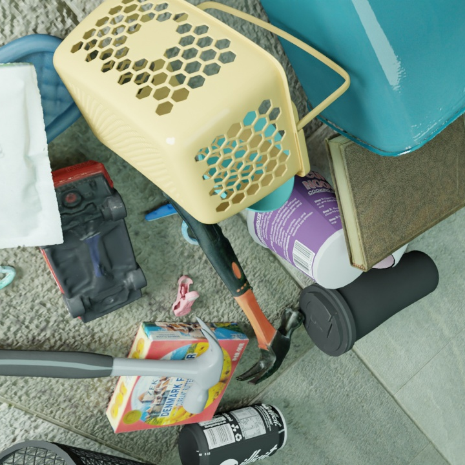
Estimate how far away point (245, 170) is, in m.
0.595
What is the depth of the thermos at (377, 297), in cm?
87.4
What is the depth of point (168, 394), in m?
0.742
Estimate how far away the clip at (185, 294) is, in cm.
71.0
